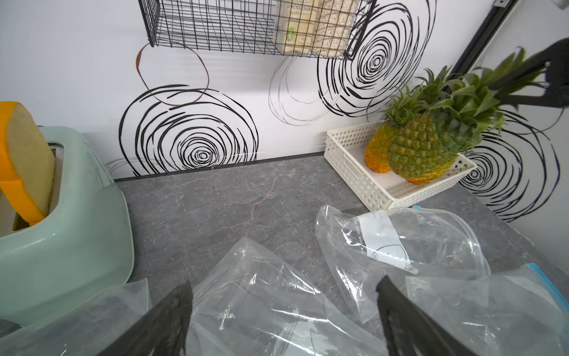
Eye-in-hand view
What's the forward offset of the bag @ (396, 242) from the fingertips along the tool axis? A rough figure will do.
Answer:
22 cm
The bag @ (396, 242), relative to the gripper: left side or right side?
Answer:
right
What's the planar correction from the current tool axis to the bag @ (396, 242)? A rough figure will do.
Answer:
right: 21 cm, down: 18 cm
